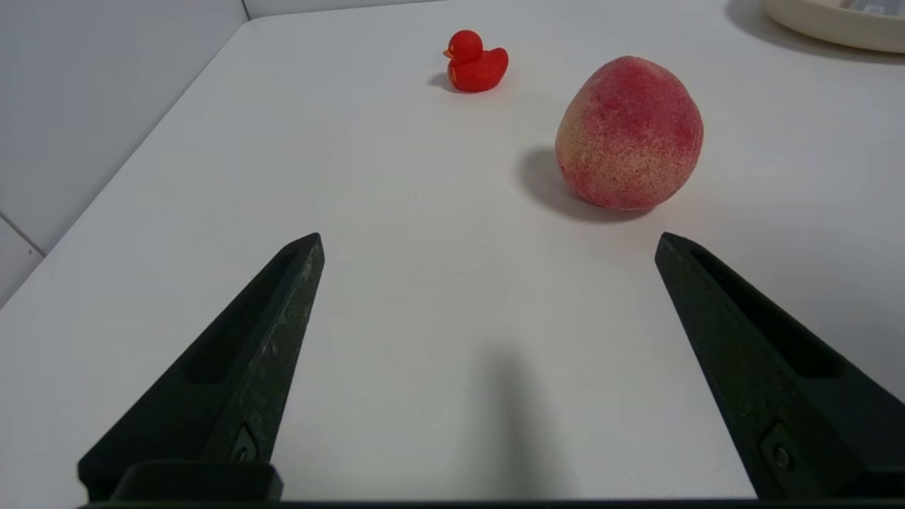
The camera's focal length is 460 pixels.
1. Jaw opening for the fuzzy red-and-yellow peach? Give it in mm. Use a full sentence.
Width-wise, the fuzzy red-and-yellow peach comes in at 72 mm.
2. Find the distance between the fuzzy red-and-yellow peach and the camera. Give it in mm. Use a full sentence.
Seen from the camera, the fuzzy red-and-yellow peach lies at a depth of 220 mm.
